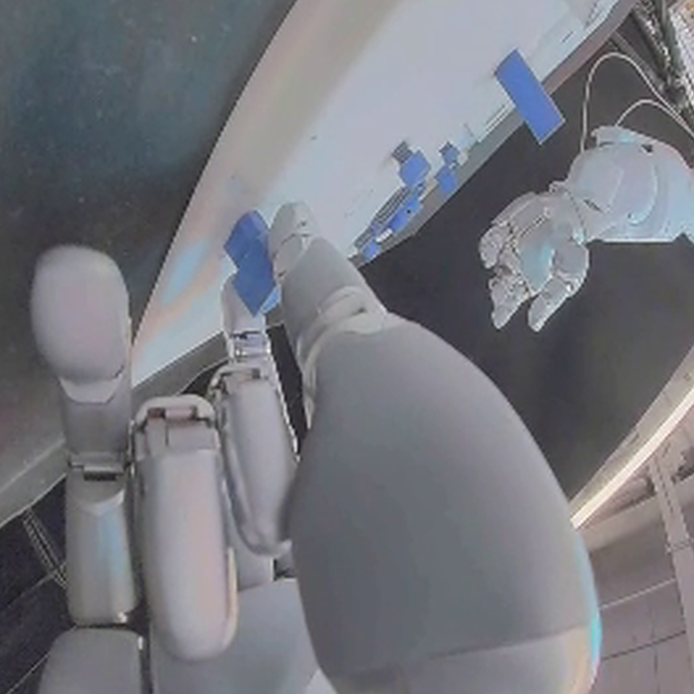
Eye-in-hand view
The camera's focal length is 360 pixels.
(1) Is point (230, 211) nearer to the point the photo was taken from than point (532, 408)?
A) No B) Yes
Solution: B
(2) Is point (279, 72) nearer to the point the photo was taken from than point (211, 240)?
A) Yes B) No
Solution: A
(3) Point (258, 95) — depth?
A) 7.8cm B) 12.1cm C) 18.7cm
Solution: A
(4) Can you tell how far point (56, 232) is from the camera?
A) 3.1cm B) 9.0cm C) 4.4cm D) 6.3cm
Solution: D
(5) Please report the distance between the lens and point (211, 93).
A) 7.0cm B) 25.6cm C) 10.8cm D) 16.6cm
Solution: A
